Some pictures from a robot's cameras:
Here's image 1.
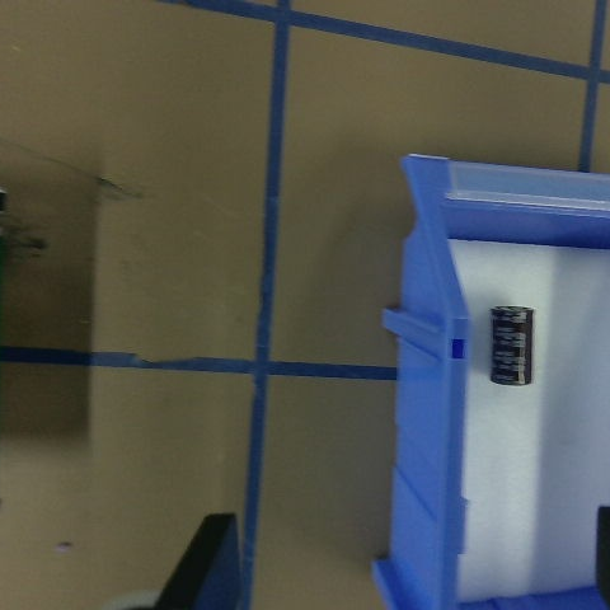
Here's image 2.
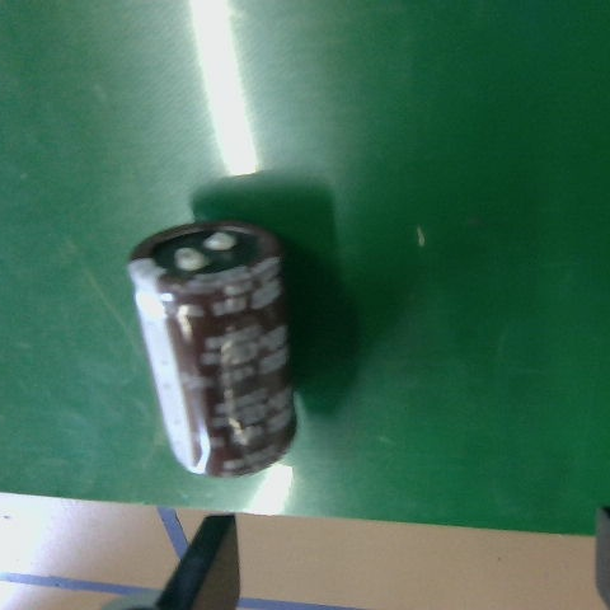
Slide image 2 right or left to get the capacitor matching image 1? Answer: Right.
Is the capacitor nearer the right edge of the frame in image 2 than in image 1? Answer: No.
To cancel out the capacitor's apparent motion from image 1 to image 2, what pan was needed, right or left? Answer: Left.
